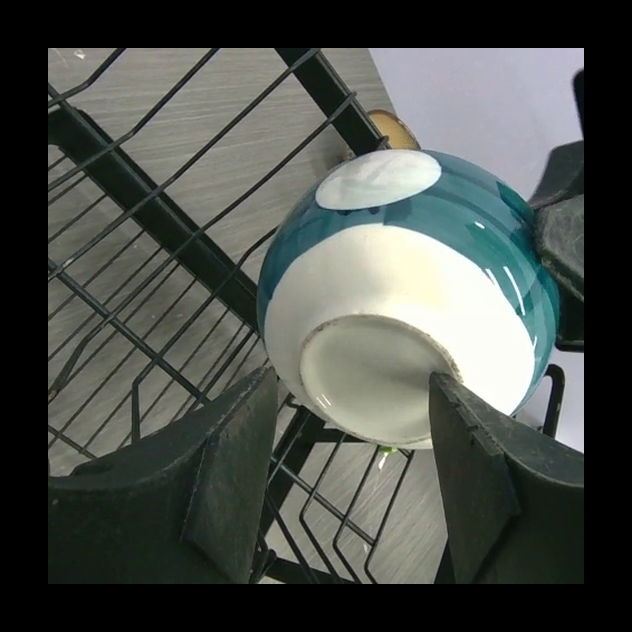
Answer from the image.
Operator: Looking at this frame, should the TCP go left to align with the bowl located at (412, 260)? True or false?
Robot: false
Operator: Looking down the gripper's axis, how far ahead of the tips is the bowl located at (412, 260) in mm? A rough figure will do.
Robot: 15
